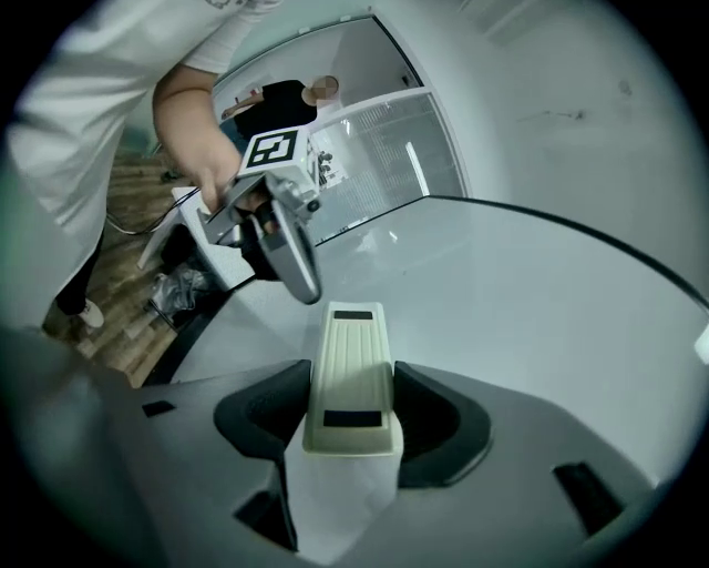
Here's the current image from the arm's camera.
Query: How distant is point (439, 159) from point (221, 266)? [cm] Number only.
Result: 159.7
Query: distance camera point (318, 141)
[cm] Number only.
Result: 95.6
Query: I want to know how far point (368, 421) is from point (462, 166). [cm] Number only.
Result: 160.1
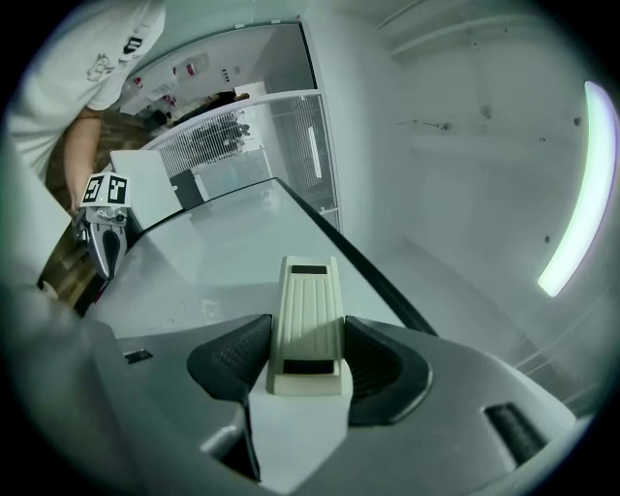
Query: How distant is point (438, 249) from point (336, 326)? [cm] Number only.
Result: 260.0
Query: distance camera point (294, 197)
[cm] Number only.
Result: 41.8
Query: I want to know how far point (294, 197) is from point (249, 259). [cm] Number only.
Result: 26.2
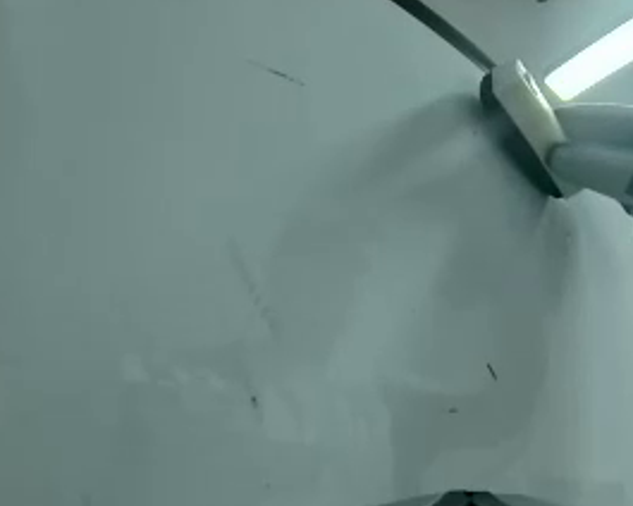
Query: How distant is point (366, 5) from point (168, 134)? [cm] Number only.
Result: 17.0
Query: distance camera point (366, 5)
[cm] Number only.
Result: 23.4
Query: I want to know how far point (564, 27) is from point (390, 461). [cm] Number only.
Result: 251.2
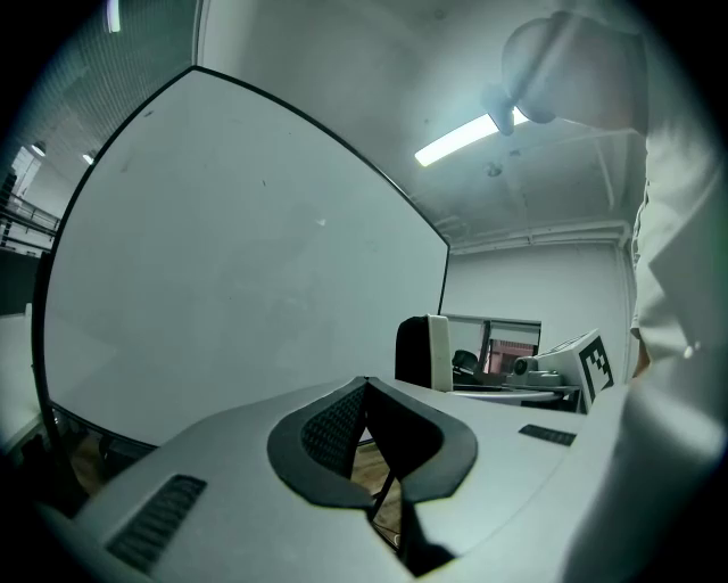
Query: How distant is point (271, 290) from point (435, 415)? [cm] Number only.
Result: 34.4
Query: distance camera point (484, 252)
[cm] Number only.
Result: 232.5
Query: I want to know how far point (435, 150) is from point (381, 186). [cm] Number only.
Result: 130.9
